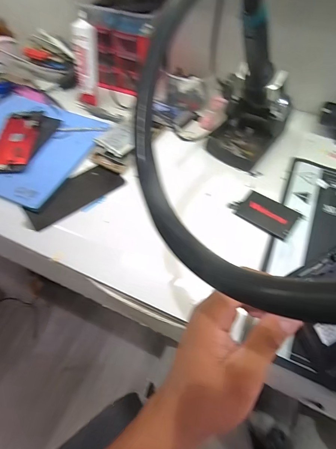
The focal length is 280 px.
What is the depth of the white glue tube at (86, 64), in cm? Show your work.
Opposite edges: (82, 10), (87, 105)
True size ≈ 17.7 cm
Apparent size = √((87 - 82)² + (105 - 10)²) = 95 px
Depth = focal length · true size / apparent size = 280 · 17.7 / 95 = 52.2 cm
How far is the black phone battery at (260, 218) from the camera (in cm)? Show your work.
Opposite edges: (229, 204), (289, 234)
True size ≈ 10.2 cm
Apparent size = √((289 - 229)² + (234 - 204)²) = 67 px
Depth = focal length · true size / apparent size = 280 · 10.2 / 67 = 42.6 cm
